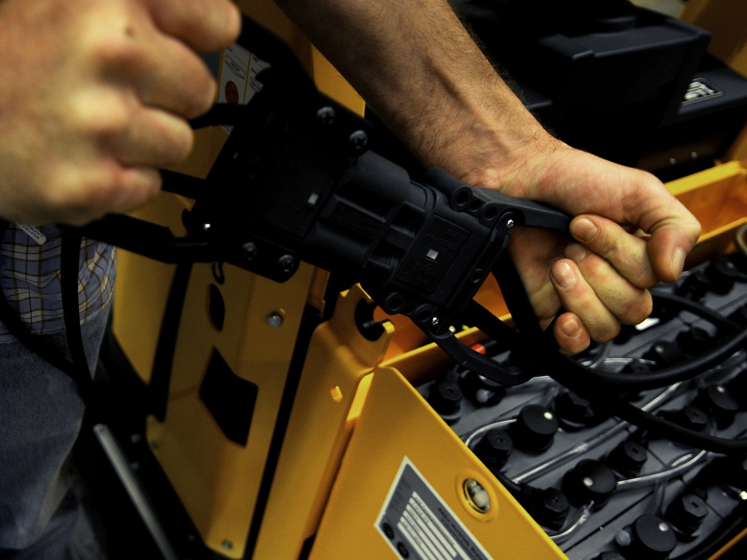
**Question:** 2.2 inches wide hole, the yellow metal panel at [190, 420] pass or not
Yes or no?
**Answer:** no

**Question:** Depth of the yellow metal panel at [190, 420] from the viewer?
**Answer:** approx. 36.9 inches

